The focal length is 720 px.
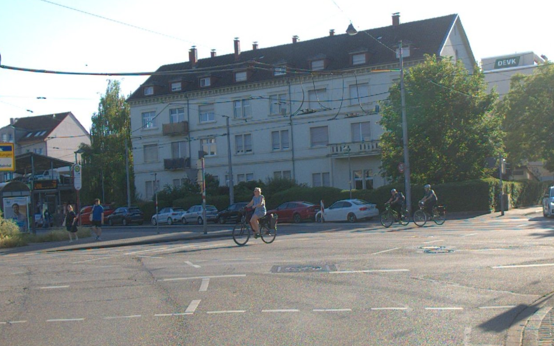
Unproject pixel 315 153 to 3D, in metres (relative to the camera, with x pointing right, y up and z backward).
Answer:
(3.82, 1.79, -70.66)

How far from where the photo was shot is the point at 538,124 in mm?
77013

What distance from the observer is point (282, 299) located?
10142 millimetres

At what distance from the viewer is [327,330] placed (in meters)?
7.90

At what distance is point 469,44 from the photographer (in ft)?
242

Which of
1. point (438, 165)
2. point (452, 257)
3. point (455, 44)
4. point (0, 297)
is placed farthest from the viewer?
point (455, 44)

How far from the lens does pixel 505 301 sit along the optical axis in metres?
9.55

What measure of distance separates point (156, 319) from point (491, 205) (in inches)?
1489

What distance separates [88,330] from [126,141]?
6468cm

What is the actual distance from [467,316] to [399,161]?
1423 inches

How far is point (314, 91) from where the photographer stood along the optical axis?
70.9m

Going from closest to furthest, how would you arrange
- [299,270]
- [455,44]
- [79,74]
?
[299,270]
[79,74]
[455,44]

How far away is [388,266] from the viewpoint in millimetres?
13873

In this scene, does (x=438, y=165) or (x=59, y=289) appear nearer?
(x=59, y=289)

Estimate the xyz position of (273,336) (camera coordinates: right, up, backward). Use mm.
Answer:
(-36, -1679, -7656)

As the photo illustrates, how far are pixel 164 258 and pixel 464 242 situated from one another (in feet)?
25.1

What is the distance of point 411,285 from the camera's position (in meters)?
11.2

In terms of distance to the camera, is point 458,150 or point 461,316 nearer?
point 461,316

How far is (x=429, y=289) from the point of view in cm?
1066

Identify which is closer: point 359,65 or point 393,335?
point 393,335

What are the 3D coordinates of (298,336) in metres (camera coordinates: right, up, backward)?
(0.23, -1.66, -7.57)

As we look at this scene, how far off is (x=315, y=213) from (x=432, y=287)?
37.5 metres

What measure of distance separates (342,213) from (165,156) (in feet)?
126
